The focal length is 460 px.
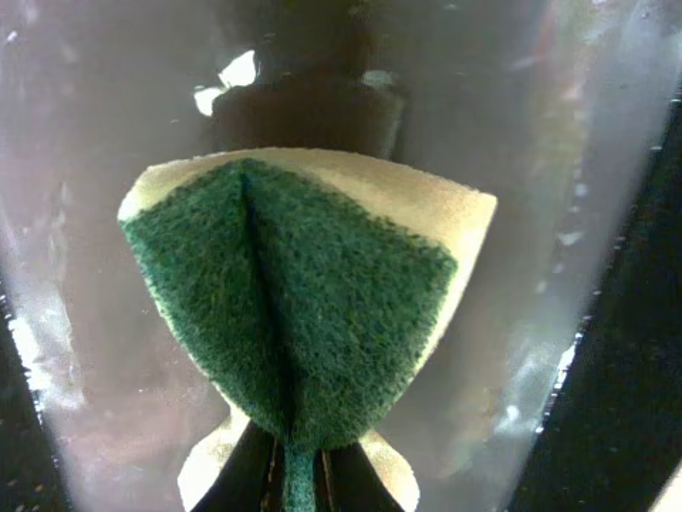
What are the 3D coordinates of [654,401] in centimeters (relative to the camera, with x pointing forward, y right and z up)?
(12.1, 7.7, -3.6)

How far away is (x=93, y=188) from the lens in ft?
0.37

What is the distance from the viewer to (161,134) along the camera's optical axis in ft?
0.36

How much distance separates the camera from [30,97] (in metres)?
0.10

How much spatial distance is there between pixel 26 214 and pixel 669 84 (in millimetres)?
162

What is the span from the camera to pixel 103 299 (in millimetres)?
131

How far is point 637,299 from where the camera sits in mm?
125

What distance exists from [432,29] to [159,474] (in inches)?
6.84

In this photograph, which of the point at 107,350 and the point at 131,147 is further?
the point at 107,350

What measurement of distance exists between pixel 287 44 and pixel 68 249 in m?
0.08

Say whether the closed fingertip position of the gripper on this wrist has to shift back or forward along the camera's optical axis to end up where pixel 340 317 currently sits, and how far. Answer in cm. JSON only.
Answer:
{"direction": "back", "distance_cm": 2.2}

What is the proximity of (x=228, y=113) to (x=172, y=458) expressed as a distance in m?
0.13

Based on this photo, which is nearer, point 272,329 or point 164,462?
point 272,329

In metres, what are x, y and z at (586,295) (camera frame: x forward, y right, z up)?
(0.139, 0.070, -0.011)

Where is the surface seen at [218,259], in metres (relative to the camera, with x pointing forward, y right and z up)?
(0.073, -0.020, -0.001)

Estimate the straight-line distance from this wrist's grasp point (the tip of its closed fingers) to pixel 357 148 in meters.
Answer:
0.07

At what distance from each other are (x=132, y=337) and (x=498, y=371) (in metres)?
0.12

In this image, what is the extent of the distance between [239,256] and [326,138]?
0.161ft

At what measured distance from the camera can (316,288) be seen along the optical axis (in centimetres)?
7.3

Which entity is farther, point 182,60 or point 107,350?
point 107,350

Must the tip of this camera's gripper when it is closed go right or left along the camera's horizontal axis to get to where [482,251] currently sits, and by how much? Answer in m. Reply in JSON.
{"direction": "right", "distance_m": 0.048}

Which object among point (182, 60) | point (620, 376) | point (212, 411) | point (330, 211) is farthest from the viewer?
point (212, 411)

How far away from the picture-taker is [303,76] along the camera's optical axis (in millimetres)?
105

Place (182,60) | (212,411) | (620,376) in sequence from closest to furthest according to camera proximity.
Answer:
(182,60) → (620,376) → (212,411)

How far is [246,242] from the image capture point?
0.07 m

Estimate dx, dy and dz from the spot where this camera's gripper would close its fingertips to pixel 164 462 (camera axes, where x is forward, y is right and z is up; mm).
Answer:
(72, -57, -43)

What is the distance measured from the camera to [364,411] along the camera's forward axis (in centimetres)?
7.5
